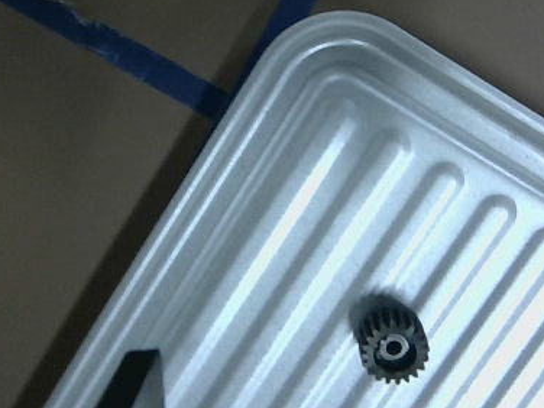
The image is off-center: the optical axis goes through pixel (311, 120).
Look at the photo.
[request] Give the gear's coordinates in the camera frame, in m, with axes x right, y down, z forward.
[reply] (0.024, 0.064, 0.204)
